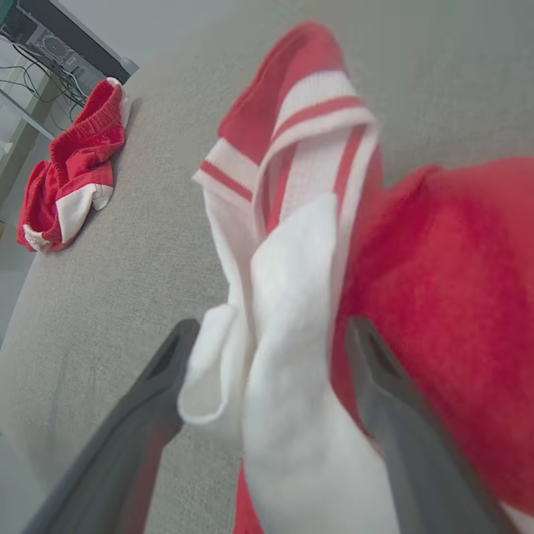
- What is the true length of the garment at x=69, y=190, not its size in pixels?
- 17 cm
- What's the camera's distance to the garment at x=69, y=190?
- 31 cm
